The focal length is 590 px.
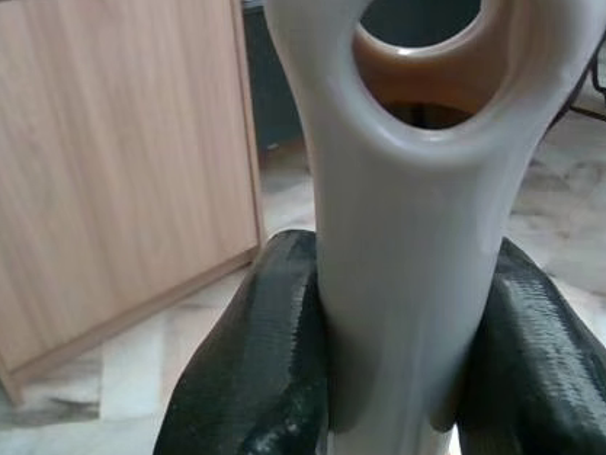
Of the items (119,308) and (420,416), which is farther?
(119,308)

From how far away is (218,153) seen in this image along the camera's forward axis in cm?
114.7

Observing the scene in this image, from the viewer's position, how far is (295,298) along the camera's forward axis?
70 millimetres

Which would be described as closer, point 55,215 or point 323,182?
point 323,182

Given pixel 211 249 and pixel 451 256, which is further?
pixel 211 249

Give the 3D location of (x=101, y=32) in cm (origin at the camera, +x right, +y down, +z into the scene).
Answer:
(-30.9, -30.0, 92.0)

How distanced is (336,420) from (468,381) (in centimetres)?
2.0

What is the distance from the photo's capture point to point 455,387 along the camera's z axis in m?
0.075

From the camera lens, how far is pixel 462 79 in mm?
65

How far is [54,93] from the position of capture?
91.7 cm

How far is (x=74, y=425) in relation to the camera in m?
1.042

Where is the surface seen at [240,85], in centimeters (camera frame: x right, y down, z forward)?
(-11.5, -26.9, 111.1)

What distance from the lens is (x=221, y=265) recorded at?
4.266 ft

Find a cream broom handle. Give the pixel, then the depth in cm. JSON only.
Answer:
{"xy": [417, 288], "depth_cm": 6.4}

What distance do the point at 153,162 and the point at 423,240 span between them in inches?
41.39

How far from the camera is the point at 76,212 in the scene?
1.016 metres

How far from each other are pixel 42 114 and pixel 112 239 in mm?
258

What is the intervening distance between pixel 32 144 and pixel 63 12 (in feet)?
0.671
